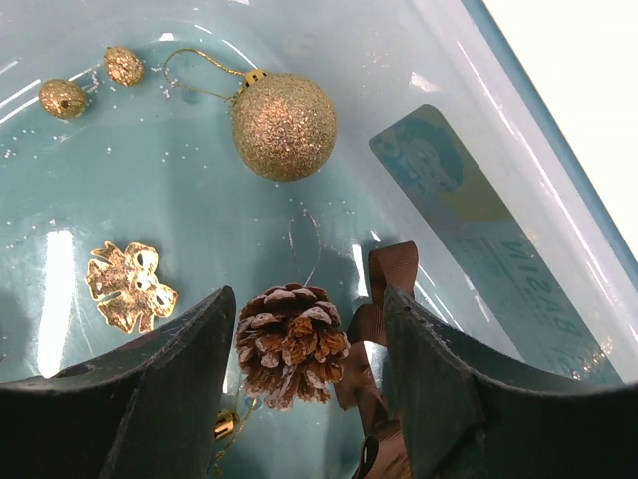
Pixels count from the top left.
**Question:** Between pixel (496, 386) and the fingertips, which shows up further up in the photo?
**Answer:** The fingertips

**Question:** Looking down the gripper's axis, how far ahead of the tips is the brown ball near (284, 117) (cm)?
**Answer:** 3.1 cm

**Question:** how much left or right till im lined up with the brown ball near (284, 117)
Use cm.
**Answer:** Left: 0.7 cm

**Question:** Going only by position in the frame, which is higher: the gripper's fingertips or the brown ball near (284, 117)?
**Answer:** The brown ball near (284, 117)

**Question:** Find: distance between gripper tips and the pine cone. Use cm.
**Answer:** 2.1 cm

